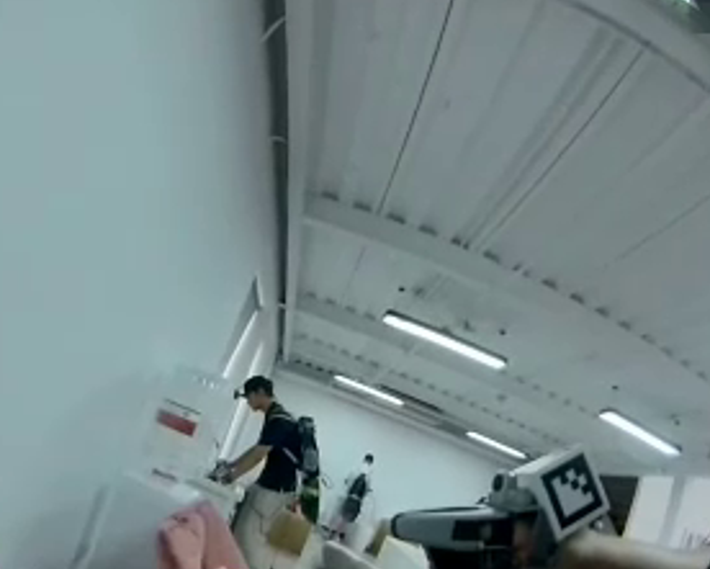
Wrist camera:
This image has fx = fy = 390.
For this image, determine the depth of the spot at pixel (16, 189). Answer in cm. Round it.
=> Close to 55 cm.
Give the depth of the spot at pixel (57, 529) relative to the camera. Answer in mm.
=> The spot at pixel (57, 529) sits about 852 mm away.
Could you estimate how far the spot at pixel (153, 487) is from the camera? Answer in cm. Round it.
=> About 110 cm.
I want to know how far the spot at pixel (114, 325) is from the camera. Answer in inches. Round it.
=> 40 in or so.
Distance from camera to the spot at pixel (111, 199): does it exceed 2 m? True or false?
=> False.
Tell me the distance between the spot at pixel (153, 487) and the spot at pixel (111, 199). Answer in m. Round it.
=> Somewhere around 0.99 m.
